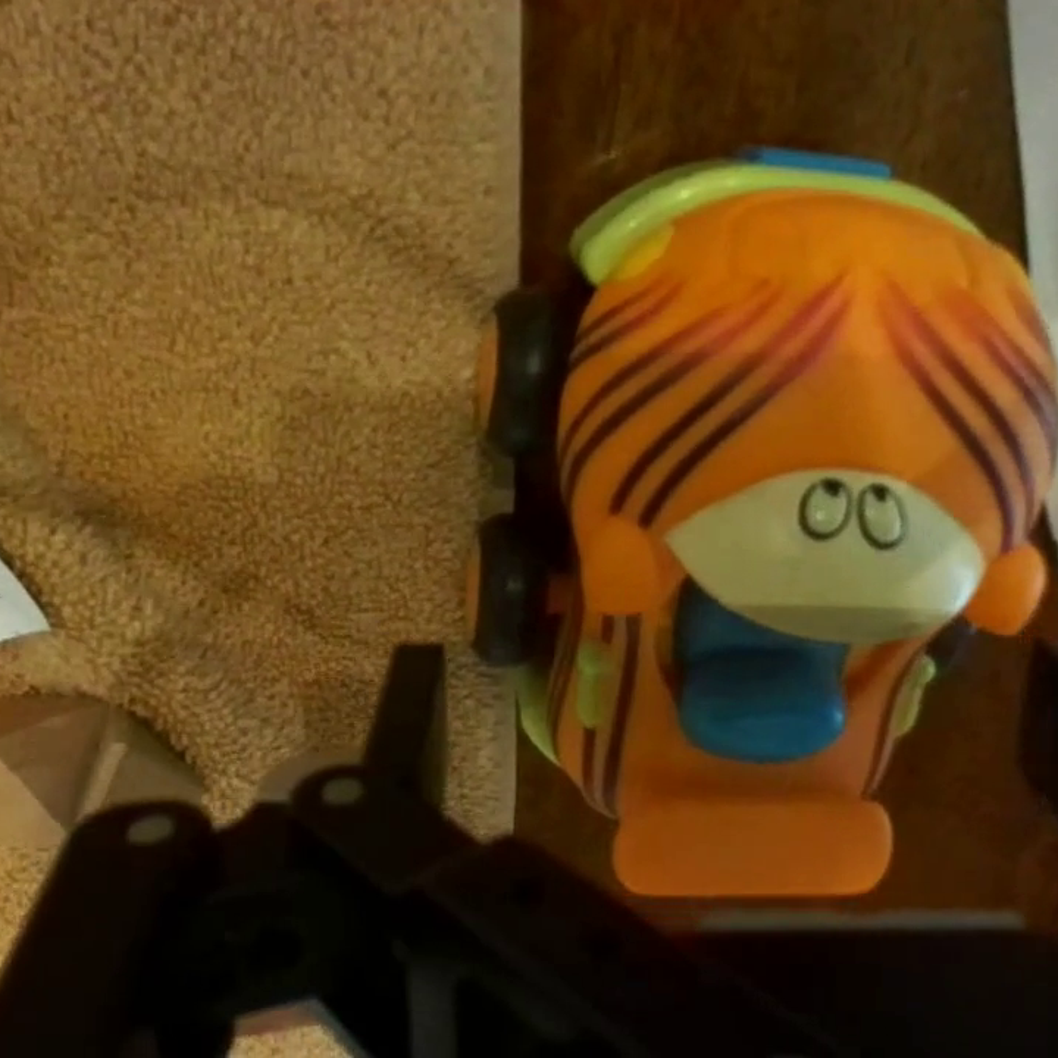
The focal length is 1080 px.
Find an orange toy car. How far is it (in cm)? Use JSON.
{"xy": [782, 431], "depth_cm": 14.4}
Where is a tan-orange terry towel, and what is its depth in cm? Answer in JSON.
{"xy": [115, 225], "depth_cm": 18.1}
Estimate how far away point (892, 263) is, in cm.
14.7
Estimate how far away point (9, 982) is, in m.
0.088
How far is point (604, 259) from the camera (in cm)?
16.5
